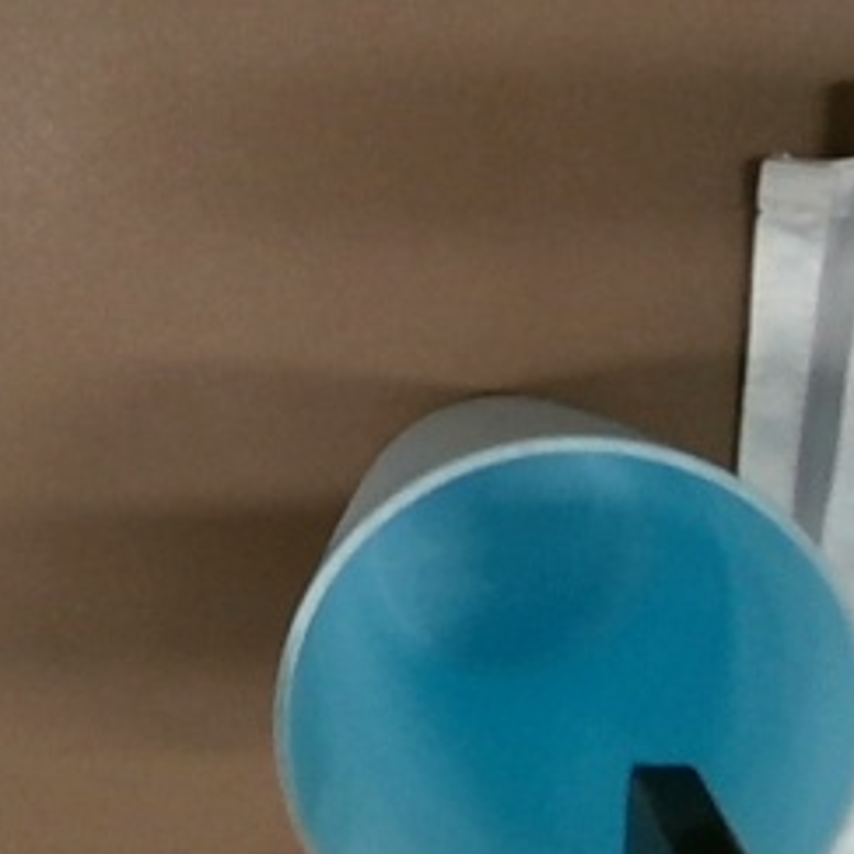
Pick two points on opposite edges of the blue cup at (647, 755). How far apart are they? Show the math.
Real span ≈ 9.5 cm
Opposite edges: (310, 594), (831, 843)
Span in the image = √((831 − 310)² + (843 − 594)²) = 577 px
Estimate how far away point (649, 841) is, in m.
0.138
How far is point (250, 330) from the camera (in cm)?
25.2
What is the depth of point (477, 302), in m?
0.251
